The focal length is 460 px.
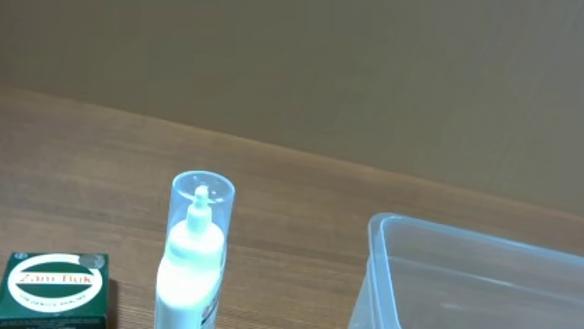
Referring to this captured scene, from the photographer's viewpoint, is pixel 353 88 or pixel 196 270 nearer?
pixel 196 270

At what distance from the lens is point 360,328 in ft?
0.913

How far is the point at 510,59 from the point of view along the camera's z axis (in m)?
0.552

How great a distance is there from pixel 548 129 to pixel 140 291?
1.731 ft

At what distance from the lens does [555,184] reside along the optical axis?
2.034ft

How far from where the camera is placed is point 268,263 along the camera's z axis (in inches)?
15.26

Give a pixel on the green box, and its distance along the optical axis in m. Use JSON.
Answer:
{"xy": [52, 301], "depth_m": 0.268}

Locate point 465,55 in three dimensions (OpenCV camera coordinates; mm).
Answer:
(206, -129, 553)

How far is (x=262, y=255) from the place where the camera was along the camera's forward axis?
39.8cm

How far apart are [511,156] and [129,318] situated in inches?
20.35

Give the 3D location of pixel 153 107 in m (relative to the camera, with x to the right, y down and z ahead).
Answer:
(-0.183, -0.075, 0.604)

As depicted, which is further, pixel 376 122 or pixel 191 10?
pixel 376 122

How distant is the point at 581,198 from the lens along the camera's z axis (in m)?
0.627

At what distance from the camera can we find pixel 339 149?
615 millimetres

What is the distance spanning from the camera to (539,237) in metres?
0.547

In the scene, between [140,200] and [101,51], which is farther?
[101,51]

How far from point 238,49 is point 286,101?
0.086 metres

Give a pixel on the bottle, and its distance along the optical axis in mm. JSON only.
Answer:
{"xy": [189, 296], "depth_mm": 204}

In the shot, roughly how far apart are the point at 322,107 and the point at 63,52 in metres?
0.335
